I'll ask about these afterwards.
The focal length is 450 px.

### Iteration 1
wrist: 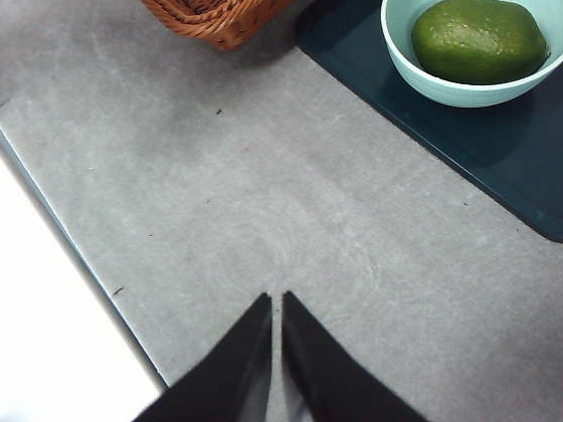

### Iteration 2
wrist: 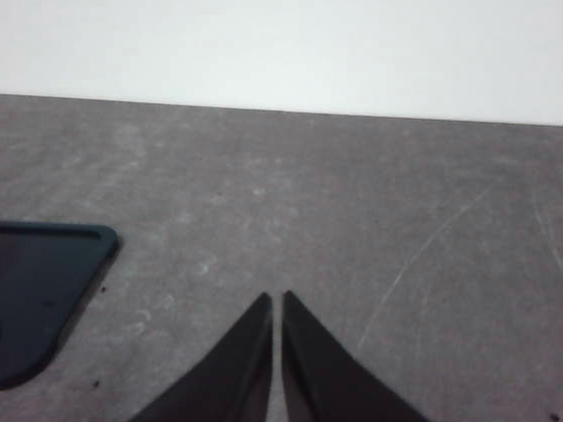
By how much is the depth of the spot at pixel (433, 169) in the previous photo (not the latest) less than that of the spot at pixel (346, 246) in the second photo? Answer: 7.1 cm
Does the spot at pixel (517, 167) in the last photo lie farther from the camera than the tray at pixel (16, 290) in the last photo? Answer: yes
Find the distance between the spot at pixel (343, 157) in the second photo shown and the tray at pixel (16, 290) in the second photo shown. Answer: 36.9 cm
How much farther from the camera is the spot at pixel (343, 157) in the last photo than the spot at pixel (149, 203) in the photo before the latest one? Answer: 20.3 cm
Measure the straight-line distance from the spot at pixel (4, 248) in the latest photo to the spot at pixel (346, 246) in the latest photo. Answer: 27.6 cm
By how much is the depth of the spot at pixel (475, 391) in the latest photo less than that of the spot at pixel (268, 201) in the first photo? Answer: 6.1 cm
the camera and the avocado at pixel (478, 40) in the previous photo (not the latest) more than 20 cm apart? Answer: yes
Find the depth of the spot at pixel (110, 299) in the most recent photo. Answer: 31.8 cm
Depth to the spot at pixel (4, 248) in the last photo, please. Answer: 35.9 cm
